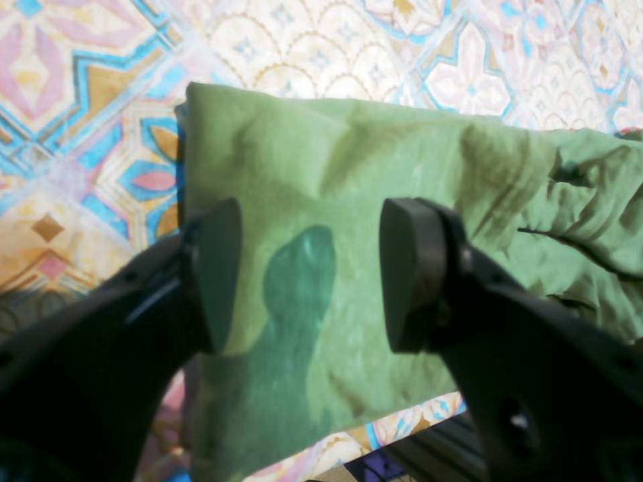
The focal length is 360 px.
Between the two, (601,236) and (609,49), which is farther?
(609,49)

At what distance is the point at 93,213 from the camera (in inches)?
5.69

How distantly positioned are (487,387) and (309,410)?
0.107m

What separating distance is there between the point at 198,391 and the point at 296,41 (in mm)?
174

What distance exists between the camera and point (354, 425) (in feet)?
0.622

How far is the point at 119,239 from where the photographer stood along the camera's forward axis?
0.149 meters

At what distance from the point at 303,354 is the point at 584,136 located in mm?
296

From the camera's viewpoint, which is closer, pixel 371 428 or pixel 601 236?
pixel 371 428

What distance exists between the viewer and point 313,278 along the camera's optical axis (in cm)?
15.5

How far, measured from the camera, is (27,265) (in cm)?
13.4

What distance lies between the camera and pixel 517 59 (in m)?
0.276

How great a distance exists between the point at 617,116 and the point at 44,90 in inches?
17.99

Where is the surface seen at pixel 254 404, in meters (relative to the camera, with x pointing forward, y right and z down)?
(0.148, -0.027, 0.067)

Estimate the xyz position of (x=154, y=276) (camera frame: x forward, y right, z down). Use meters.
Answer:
(0.078, -0.036, 0.008)

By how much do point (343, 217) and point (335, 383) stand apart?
0.082 m

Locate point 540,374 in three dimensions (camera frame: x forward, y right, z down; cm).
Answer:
(6.4, 3.9, 2.4)

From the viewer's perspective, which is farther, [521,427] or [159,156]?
[159,156]

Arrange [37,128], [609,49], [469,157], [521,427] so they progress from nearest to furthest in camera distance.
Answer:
[521,427] < [37,128] < [469,157] < [609,49]

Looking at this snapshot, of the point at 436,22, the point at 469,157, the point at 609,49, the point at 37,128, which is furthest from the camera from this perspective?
the point at 609,49

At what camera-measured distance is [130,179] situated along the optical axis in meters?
0.151

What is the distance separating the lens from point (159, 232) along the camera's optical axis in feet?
0.513

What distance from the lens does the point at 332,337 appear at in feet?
0.555

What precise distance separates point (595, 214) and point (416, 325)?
0.252m
